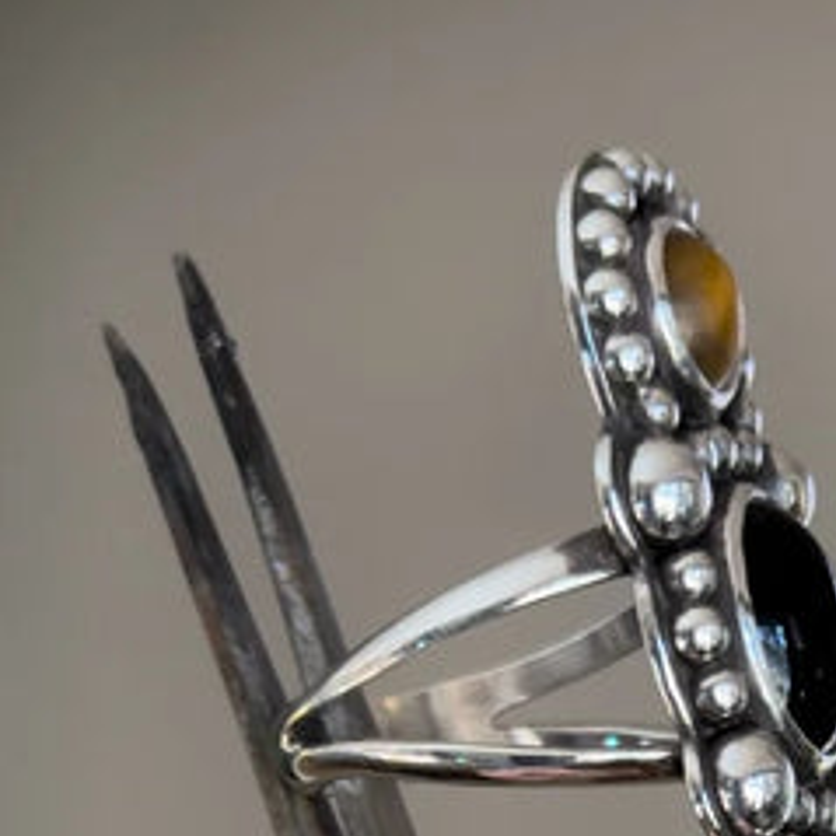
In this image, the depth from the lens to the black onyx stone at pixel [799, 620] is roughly 0.238 meters.
